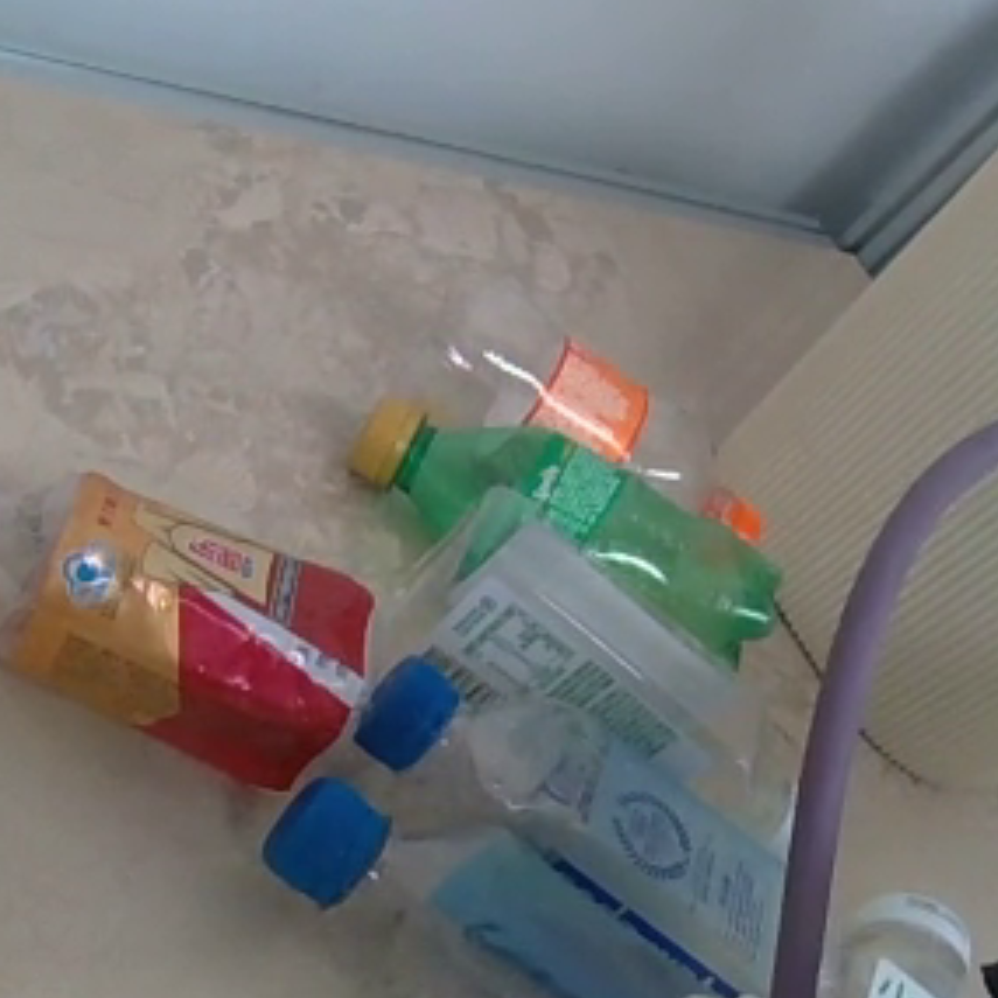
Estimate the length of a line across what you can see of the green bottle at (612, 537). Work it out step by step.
True size ≈ 16.0 cm
Opposite edges: (353, 447), (770, 592)
Size in the image = sqrt((770 - 353)^2 + (592 - 447)^2) = 441 px
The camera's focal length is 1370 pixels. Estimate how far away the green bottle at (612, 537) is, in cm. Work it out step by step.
Depth = focal length * true size / size in the image = 1370 * 16.0 / 441 = 49.7 cm
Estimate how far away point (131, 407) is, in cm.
47.2
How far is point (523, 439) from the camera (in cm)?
49.1
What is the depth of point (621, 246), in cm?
73.9
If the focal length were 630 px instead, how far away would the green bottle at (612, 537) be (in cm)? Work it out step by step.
Depth = focal length * true size / size in the image = 630 * 16.0 / 441 = 22.9 cm
